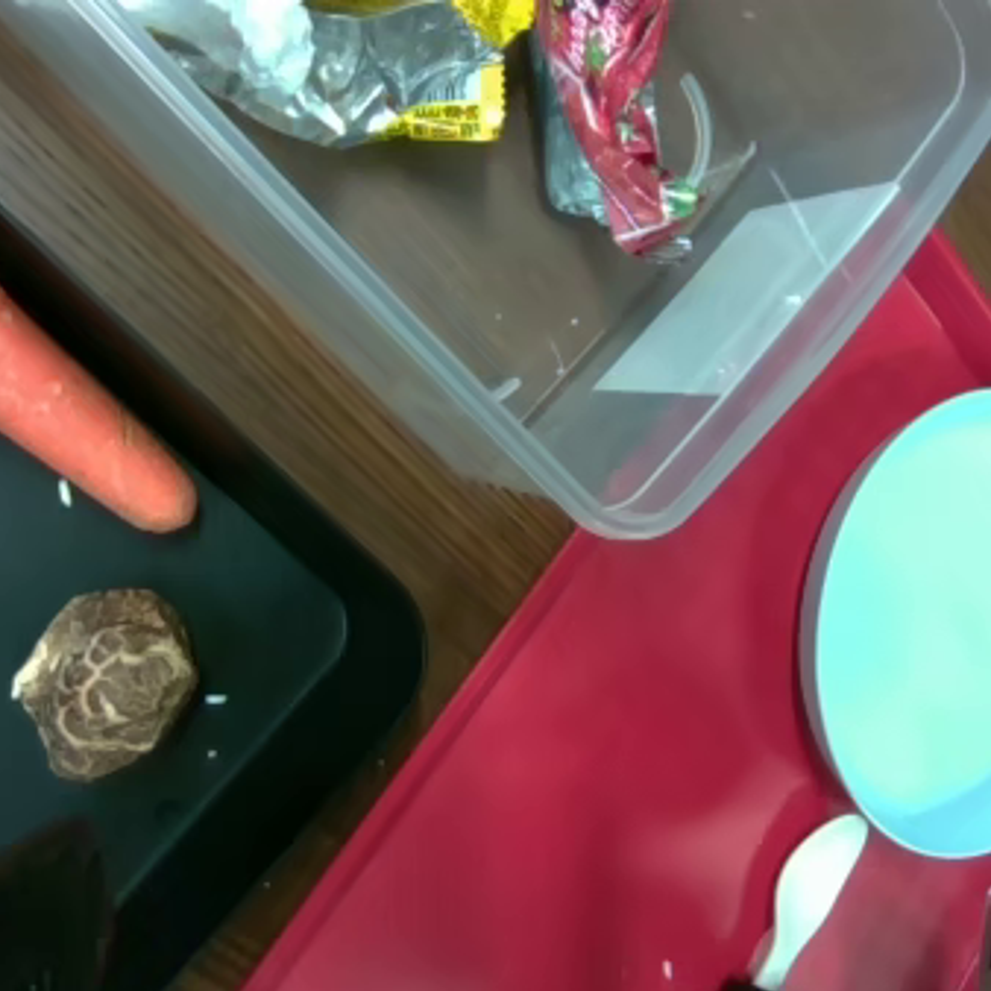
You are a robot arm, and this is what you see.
Where does the black tray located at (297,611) sit laterally compared with the fingertips? Give it in centimeters. Answer: left by 7.8 centimetres
what's the forward distance to the light-blue plate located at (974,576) from the fingertips along the tool axis
Give it in centimeters. Answer: 27.5 centimetres
How far past the fingertips, in the pointing direction, is the black tray? Give it in centimeters. Answer: 15.8 centimetres
fingertips—the red wrapper distance? Give it in centimeters. Answer: 25.3 centimetres
Does the light-blue plate lie left or right of the jaws? Answer: right
